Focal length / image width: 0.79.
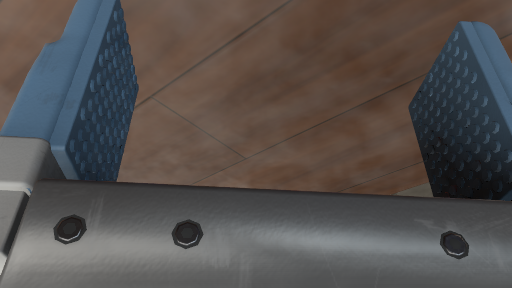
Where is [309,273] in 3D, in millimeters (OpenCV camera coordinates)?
(8, 20, 62)

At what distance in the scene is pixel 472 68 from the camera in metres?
0.108

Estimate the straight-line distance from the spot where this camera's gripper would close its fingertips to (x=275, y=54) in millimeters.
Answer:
177

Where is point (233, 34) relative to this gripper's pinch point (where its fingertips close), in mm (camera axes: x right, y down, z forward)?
(-25, -50, 158)

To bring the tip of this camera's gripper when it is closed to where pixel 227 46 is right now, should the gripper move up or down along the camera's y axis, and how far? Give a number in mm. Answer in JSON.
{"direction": "up", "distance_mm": 43}

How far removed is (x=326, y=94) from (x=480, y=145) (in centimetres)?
23.6

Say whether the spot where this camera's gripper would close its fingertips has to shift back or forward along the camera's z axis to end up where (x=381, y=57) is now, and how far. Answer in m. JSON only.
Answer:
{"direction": "forward", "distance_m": 0.175}

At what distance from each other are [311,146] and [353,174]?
7.2 cm

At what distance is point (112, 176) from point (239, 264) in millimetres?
65

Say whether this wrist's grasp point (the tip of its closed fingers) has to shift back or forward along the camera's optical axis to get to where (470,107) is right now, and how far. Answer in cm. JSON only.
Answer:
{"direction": "back", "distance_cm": 2.0}

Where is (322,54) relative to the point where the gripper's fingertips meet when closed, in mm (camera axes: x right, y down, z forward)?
(40, -39, 172)

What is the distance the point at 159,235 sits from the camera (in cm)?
6.3

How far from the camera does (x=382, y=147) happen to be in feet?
1.300

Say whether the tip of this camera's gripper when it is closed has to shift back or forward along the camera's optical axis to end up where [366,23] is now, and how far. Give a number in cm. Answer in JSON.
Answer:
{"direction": "forward", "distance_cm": 15.0}

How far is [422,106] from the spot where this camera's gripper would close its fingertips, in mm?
49

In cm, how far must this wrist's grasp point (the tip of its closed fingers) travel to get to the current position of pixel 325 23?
16.4

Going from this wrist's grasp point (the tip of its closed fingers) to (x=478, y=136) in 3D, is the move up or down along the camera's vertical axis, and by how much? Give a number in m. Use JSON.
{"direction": "down", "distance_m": 0.025}

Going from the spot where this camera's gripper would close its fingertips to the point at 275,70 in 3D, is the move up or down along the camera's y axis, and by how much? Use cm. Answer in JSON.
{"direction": "up", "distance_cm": 2.9}

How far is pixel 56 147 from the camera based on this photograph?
3.12 inches

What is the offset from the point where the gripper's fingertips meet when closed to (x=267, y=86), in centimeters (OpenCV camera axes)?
(0.0, -1.9, 20.0)
